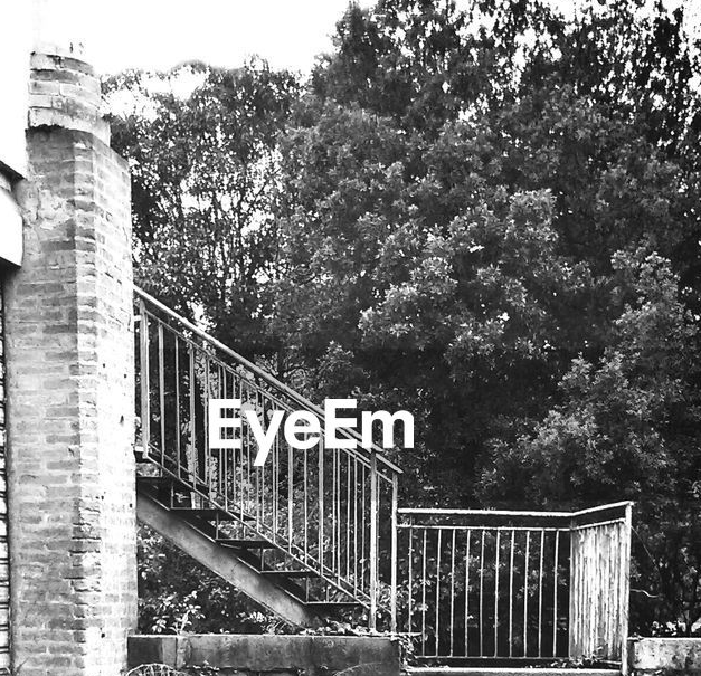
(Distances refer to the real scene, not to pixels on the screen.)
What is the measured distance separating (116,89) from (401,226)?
999cm

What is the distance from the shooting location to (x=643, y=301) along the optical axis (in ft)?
53.2

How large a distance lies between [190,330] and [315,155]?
393 inches

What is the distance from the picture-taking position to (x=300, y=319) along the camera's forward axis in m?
17.4

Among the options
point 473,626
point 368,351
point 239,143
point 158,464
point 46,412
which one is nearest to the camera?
point 46,412

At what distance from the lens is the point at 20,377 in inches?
278

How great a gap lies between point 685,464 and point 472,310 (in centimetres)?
393

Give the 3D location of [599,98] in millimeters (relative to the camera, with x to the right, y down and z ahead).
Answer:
(4160, -3970, 18942)

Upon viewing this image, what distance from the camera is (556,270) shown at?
640 inches

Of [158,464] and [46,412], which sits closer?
[46,412]

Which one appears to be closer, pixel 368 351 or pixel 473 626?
pixel 473 626

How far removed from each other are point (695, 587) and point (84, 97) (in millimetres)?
13795

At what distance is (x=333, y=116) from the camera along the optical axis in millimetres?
18034

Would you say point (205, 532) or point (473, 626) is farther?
point (473, 626)

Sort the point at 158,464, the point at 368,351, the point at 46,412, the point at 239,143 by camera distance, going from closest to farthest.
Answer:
1. the point at 46,412
2. the point at 158,464
3. the point at 368,351
4. the point at 239,143

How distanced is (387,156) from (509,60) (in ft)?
10.2

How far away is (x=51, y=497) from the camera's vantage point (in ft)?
22.7

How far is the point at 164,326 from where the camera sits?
8537mm

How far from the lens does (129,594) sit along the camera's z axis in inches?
297

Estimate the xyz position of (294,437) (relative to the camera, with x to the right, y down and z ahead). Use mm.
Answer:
(-514, 918, 10261)

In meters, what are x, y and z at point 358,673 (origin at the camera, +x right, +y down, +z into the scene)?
(0.05, 2.33, 7.61)

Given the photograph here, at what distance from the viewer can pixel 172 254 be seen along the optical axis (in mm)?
22438

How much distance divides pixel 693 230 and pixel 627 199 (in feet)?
4.53
